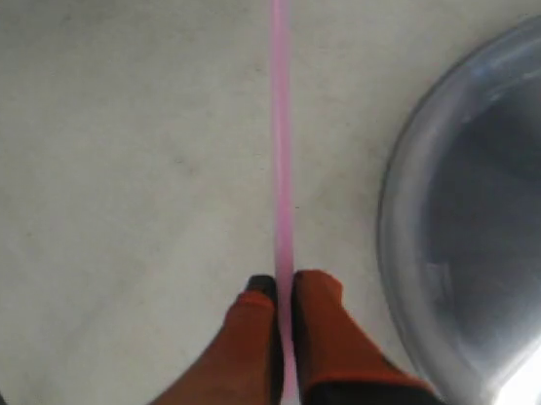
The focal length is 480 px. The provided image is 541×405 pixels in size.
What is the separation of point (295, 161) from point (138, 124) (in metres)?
0.135

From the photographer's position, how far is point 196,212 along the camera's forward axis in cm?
34.9

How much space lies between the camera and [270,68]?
347 mm

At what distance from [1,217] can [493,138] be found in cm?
38.4

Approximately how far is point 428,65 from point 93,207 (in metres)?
0.268

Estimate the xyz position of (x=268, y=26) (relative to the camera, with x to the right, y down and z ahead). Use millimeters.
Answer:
(-1, -131, 352)

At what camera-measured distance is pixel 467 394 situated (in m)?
0.270

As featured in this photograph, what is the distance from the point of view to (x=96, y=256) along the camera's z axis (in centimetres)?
37.2

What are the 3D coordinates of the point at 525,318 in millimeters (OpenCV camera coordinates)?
(142, 65, 270)

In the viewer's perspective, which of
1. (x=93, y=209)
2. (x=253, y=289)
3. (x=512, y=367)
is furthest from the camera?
(x=93, y=209)

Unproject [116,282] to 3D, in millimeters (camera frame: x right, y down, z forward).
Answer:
(-113, 59, 362)

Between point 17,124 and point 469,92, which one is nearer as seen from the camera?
point 469,92

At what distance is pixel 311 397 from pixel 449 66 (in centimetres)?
28.5

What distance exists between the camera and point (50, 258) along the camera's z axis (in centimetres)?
38.7

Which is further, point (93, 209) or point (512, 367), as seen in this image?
point (93, 209)

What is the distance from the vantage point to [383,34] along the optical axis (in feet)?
1.059

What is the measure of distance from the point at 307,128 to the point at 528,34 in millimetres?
149

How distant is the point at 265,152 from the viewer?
1.108 ft

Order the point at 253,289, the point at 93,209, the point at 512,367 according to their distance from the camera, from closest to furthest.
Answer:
1. the point at 253,289
2. the point at 512,367
3. the point at 93,209

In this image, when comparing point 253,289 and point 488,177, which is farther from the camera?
point 488,177

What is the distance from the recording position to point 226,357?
81mm

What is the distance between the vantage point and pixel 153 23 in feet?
1.279

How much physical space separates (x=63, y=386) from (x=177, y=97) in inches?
9.00
